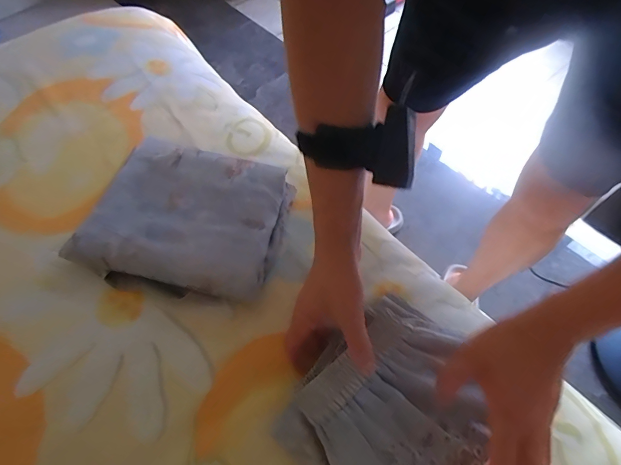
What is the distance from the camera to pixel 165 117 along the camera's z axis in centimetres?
63.7

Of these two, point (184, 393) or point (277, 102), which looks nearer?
point (184, 393)

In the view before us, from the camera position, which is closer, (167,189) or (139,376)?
(139,376)

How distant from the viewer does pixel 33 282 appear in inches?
20.36

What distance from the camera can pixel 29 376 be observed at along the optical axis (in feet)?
1.46

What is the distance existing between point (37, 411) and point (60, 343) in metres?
0.08

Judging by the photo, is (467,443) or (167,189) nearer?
(467,443)

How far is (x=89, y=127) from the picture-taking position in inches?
24.38

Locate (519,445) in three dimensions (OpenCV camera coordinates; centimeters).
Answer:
(17.0, 17.3, 31.1)

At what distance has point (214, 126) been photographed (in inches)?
25.35

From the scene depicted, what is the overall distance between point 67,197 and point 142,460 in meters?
0.38

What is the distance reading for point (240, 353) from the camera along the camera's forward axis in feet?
1.52

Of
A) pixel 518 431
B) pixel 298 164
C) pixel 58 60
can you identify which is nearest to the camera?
pixel 518 431

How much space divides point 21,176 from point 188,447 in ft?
1.54

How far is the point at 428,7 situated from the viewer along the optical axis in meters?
0.47

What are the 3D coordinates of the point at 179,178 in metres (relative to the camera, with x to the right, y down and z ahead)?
(-0.182, -0.075, 0.533)

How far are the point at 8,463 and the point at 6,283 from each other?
0.23 m

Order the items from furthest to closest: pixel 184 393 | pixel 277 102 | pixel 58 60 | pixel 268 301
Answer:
pixel 277 102
pixel 58 60
pixel 268 301
pixel 184 393

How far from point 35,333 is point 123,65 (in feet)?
1.62

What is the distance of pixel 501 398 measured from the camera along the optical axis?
1.048 ft

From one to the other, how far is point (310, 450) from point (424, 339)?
6.50 inches

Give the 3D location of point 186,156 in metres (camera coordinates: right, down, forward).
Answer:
(-0.179, -0.110, 0.552)

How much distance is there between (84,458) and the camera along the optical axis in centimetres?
40.3
